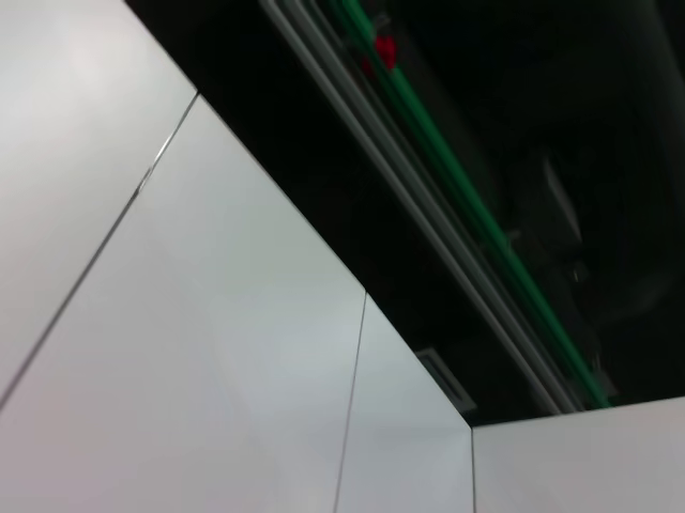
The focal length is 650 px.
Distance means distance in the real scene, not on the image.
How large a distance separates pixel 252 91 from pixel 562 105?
1.192 metres

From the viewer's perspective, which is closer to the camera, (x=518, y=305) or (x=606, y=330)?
(x=518, y=305)

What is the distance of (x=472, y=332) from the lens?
297.4 centimetres

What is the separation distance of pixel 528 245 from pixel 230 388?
7.281 ft

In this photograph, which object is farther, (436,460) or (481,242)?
(481,242)

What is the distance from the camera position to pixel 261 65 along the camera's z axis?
229.1cm

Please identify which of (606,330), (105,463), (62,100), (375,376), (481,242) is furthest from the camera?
(606,330)

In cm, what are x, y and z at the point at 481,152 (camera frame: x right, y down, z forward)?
(60.2, -45.1, 271.6)

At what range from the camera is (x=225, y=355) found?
70.2 centimetres

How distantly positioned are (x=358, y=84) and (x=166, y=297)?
1.671m

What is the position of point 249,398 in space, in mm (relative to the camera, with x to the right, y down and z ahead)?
(-94, 150, 710)

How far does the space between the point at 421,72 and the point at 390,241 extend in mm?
688

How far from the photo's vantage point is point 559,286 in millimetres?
2869

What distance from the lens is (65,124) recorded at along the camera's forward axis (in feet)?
2.085

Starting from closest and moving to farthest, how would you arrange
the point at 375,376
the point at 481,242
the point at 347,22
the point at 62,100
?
the point at 62,100 → the point at 375,376 → the point at 347,22 → the point at 481,242

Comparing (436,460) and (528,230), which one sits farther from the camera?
(528,230)

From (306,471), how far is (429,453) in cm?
34.6

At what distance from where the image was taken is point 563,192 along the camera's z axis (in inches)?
108.32

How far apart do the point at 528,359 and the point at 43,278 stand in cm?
254.4

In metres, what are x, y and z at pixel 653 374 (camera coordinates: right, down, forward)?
(1.637, 0.591, 3.398)

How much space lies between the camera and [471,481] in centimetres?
113.2

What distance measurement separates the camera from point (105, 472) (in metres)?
0.527

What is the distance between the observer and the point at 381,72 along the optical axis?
2184mm
